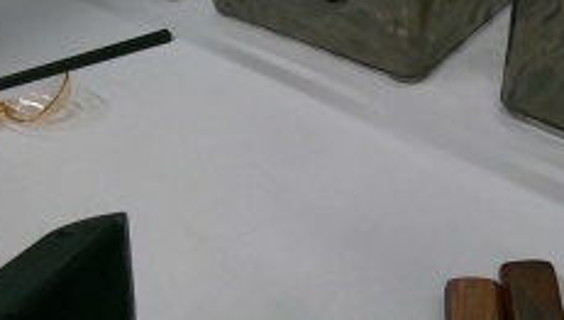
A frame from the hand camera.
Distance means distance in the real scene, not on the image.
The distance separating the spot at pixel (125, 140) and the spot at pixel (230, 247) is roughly 9.1 cm.
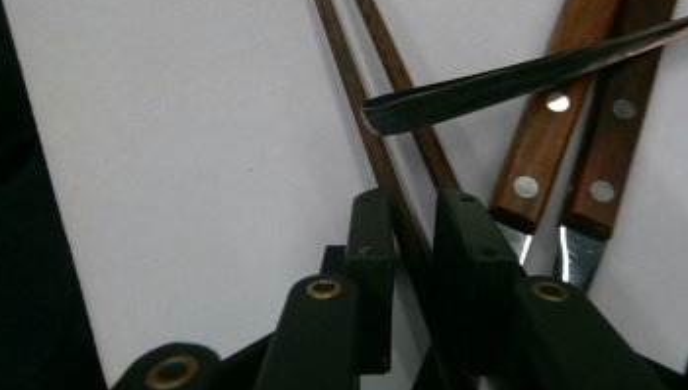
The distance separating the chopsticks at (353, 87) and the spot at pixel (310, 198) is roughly 3.7 cm.
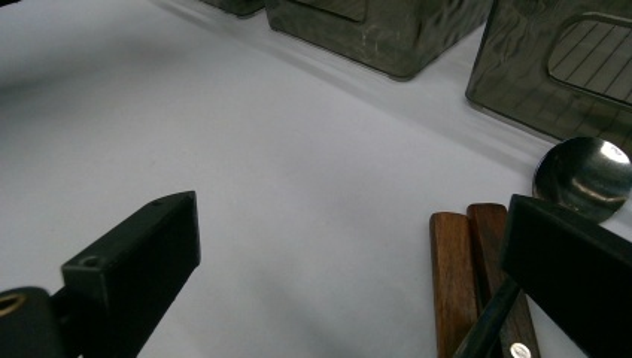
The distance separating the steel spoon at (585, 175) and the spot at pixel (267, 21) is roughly 27.0 cm.
